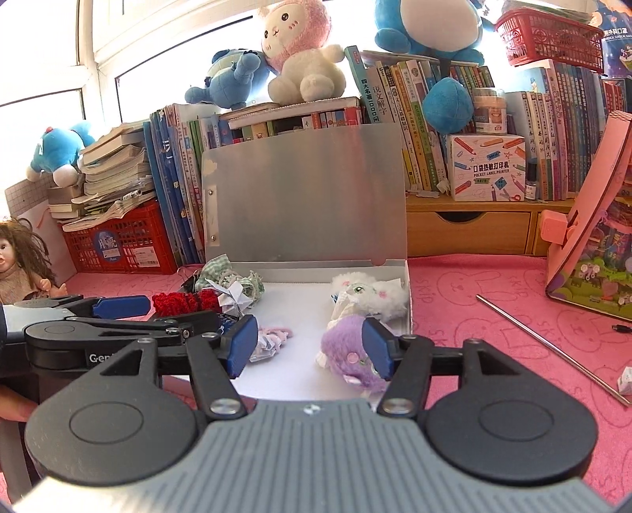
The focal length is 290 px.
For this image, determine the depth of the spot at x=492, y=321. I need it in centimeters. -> 27.7 cm or so.
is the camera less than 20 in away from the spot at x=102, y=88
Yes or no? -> no
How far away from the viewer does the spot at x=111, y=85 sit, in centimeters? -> It's roughly 61.5 cm from the lens.
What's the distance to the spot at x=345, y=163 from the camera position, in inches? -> The camera is 15.1 in from the spot at x=345, y=163.
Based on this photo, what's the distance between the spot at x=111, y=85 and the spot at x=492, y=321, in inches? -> approx 40.7 in
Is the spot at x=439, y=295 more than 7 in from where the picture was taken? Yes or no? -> yes
